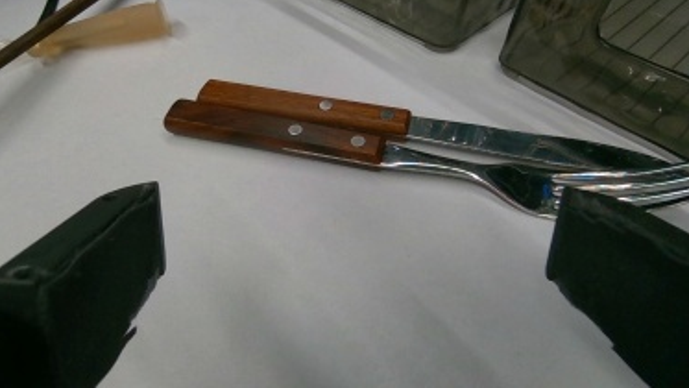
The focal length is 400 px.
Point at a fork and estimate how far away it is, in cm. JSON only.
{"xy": [527, 185], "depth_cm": 14.8}
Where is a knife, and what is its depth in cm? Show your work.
Position in the image: (555, 152)
Endpoints: (201, 89), (649, 167)
Apparent span = sqrt((649 - 201)^2 + (167 - 89)^2) = 455 px
Actual span ≈ 18.3 cm
Depth = focal length * actual span / apparent span = 400 * 18.3 / 455 = 16.1 cm
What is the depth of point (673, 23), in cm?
14.3
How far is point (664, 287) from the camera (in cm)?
6.2
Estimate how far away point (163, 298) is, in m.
0.134
